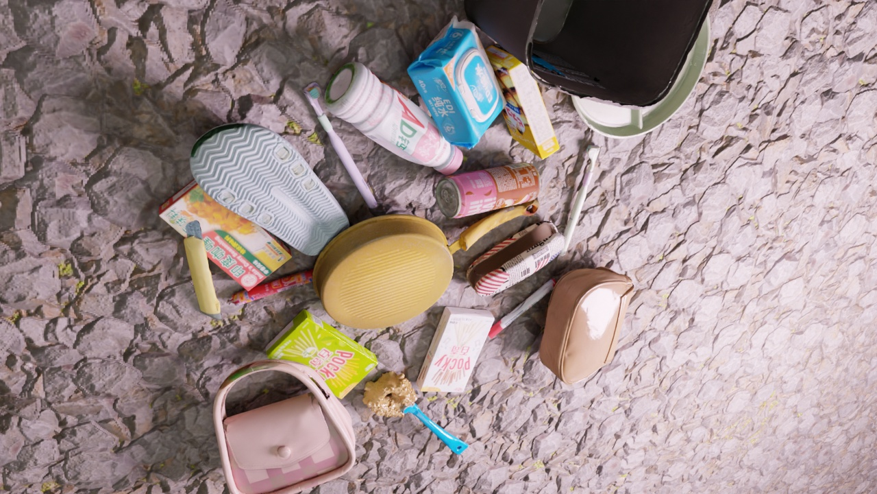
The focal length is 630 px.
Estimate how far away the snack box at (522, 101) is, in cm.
81.9
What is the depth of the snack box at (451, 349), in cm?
104.0
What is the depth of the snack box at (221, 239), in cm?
79.6
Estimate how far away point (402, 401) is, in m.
1.047
